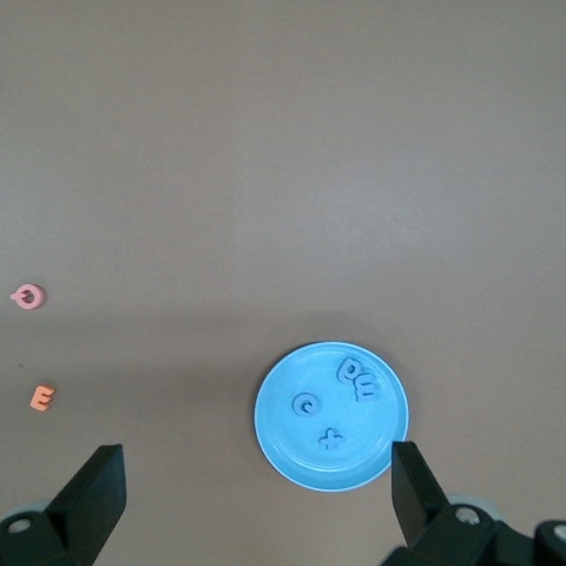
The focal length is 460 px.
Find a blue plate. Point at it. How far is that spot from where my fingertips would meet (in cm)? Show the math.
Where the fingertips would meet: pixel (258, 451), depth ≈ 16.4 cm
Blue plate: pixel (330, 412), depth ≈ 60.4 cm
Ahead = object depth - fingertip depth = 60.4 - 16.4 = 44.0 cm
Right of the fingertips ≈ 6.7 cm
Down from the fingertips ≈ 10.9 cm
Total distance = sqrt(ahead^2 + right^2 + down^2) = sqrt(44.0^2 + 6.7^2 + 10.9^2) = 45.8 cm
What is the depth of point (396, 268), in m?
0.596
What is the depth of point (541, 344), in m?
0.601
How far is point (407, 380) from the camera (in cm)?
60.5
